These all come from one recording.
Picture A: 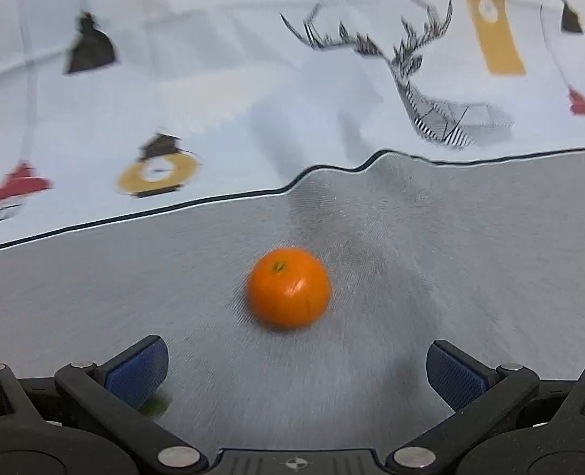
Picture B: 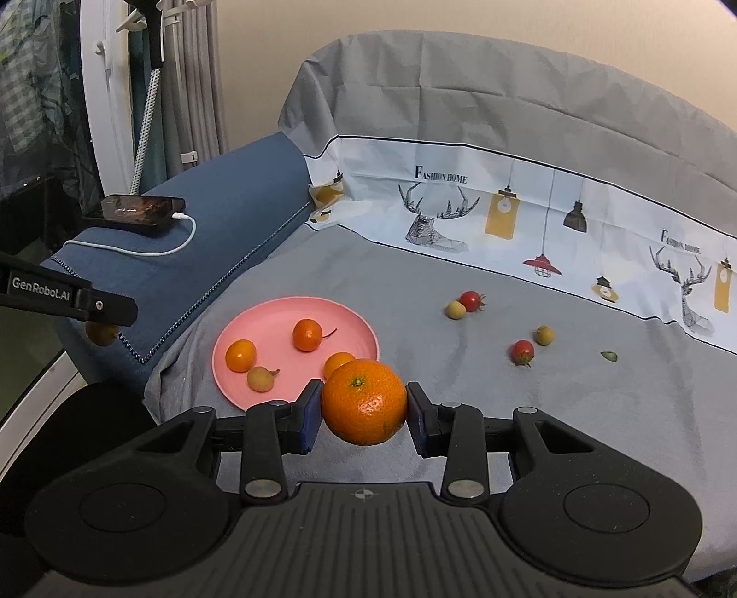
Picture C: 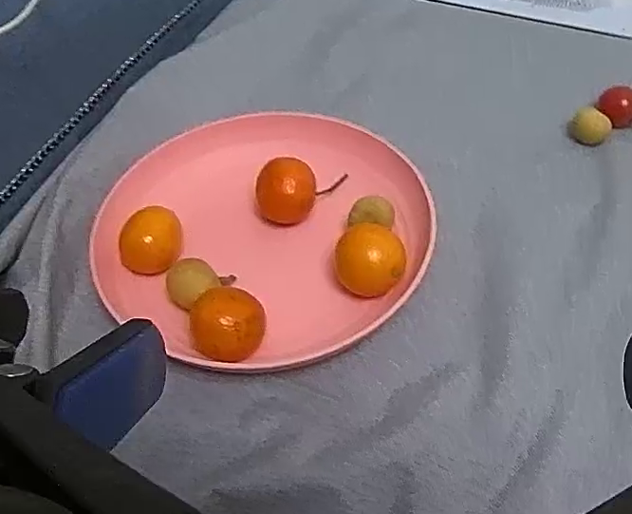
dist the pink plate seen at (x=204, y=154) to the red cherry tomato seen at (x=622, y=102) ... 0.295m
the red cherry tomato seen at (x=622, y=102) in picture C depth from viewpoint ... 0.466m
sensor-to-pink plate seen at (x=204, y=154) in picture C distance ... 0.465m
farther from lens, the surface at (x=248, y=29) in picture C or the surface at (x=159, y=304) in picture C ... the surface at (x=248, y=29) in picture C
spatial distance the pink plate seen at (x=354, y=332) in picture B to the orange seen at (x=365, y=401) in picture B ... 0.322m
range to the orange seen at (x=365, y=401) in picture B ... 0.121m
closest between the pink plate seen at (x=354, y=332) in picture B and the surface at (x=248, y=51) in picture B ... the pink plate seen at (x=354, y=332) in picture B
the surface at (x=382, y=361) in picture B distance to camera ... 0.426m
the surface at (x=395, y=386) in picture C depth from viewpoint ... 0.352m
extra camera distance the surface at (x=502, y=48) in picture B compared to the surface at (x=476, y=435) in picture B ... 0.460m
